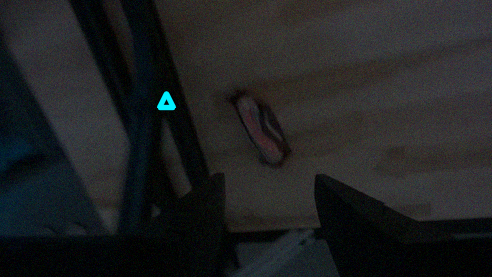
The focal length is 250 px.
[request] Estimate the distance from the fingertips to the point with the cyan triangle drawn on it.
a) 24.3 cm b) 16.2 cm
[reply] b)
